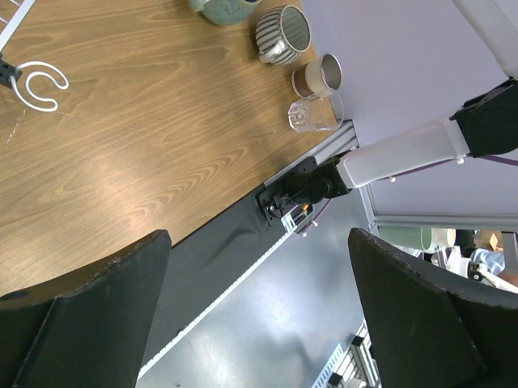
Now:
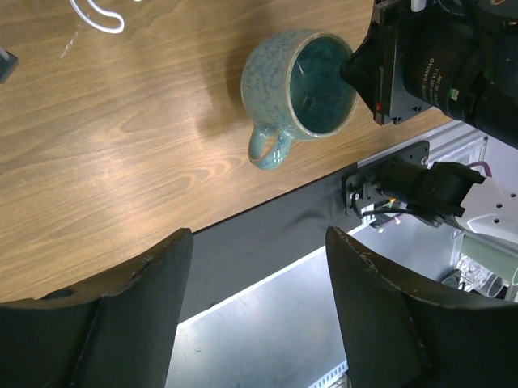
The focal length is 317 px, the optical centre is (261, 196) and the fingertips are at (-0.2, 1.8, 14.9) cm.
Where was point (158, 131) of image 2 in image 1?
[95, 185]
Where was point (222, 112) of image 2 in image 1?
[143, 162]
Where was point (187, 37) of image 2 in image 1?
[102, 114]
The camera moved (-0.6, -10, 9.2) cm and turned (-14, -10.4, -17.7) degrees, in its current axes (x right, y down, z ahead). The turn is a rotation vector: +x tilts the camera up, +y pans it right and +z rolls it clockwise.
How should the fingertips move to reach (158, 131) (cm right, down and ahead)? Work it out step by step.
Match in image 1: (95, 185)
Lens distortion: small
With the camera's turn undone = (95, 185) rotated by (14, 10.4, 17.7) degrees = (178, 69)
Shift in y = 69 − 131 = -62 px
Pixels from centre = 69 − 196 = -127 px
Depth = (focal length × move down − pixels from centre × move ahead) / shift = (317 × (-10) − (-127) × 9.2) / (-62) = (-3170 − (-1168.4)) / (-62) = -2001.6 / (-62) = 32.3 cm
Right of the camera = (x − centre x) × depth / focal length = (158 − 261) × 32.3 / 317 = -10.5 cm
Down from the camera = (y − centre y) × depth / focal length = (131 − 196) × 32.3 / 317 = -6.6 cm
Offset = (right, down, depth) − fingertips = (-10.5, -6.6, 32.3) − (-0.2, 1.8, 14.9) = (-10.3, -8.4, 17.4) cm
Between the fingers? no
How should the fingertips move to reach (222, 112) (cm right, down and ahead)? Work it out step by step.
Match in image 1: (143, 162)
Lens distortion: small
With the camera's turn undone = (143, 162) rotated by (14, 10.4, 17.7) degrees = (227, 57)
Shift in y = 57 − 112 = -55 px
Pixels from centre = 57 − 196 = -139 px
Depth = (focal length × move down − pixels from centre × move ahead) / shift = (317 × (-10) − (-139) × 9.2) / (-55) = (-3170 − (-1278.8)) / (-55) = -1891.2 / (-55) = 34.4 cm
Right of the camera = (x − centre x) × depth / focal length = (222 − 261) × 34.4 / 317 = -4.2 cm
Down from the camera = (y − centre y) × depth / focal length = (112 − 196) × 34.4 / 317 = -9.1 cm
Offset = (right, down, depth) − fingertips = (-4.2, -9.1, 34.4) − (-0.2, 1.8, 14.9) = (-4.0, -10.9, 19.5) cm
Between the fingers? no
